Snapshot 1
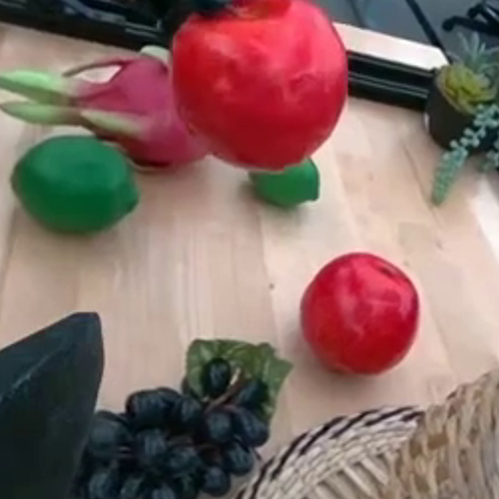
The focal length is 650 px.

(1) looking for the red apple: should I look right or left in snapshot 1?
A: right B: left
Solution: A
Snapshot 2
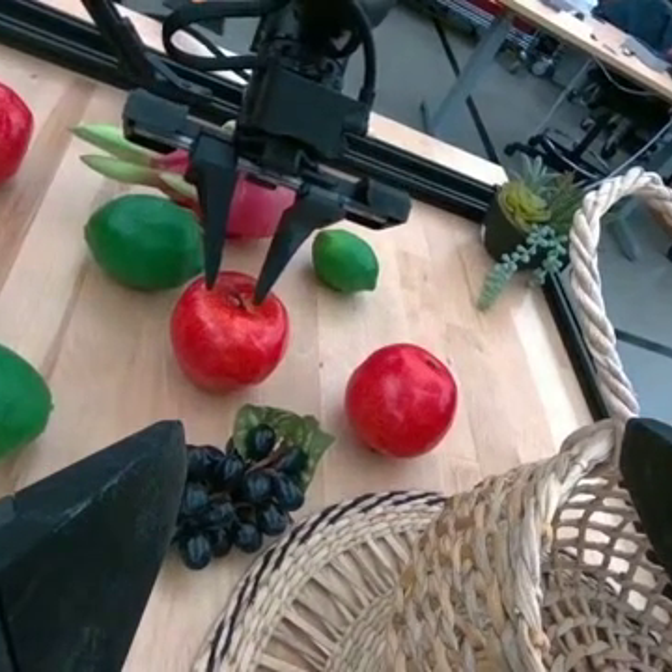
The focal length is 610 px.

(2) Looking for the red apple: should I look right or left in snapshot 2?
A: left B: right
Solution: A
